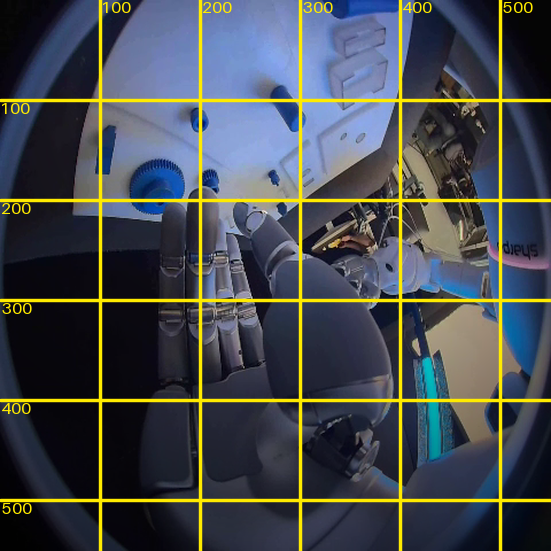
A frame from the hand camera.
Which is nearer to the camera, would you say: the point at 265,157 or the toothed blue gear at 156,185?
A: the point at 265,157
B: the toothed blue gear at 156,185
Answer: B
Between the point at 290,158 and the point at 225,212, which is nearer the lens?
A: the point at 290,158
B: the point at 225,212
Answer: A
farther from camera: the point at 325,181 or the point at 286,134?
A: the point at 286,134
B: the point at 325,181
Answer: B
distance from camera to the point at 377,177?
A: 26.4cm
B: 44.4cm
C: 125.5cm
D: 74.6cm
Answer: B
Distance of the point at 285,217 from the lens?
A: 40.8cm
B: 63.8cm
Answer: A
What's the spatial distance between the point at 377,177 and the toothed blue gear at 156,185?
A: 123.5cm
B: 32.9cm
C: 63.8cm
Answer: C
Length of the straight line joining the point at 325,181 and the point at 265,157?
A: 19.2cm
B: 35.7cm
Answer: A
